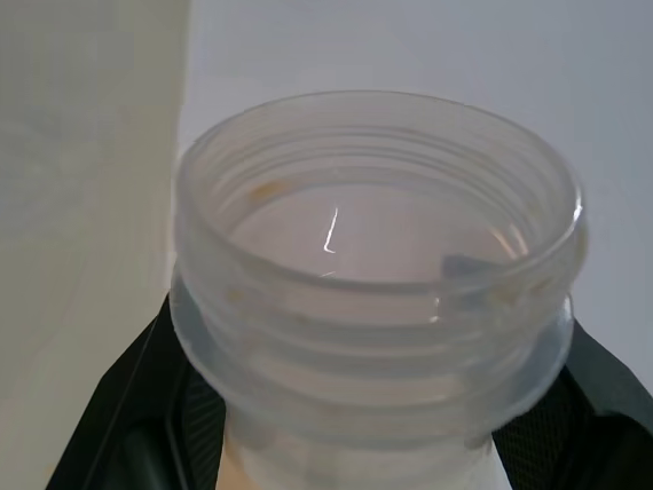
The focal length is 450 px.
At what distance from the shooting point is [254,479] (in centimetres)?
8.5

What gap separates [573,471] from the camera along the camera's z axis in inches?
2.63

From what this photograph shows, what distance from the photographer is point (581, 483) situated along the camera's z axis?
0.067 m

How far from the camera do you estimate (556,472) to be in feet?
0.223

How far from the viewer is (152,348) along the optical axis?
2.56 inches

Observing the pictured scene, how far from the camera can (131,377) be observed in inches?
2.49

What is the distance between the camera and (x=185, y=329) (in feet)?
0.225
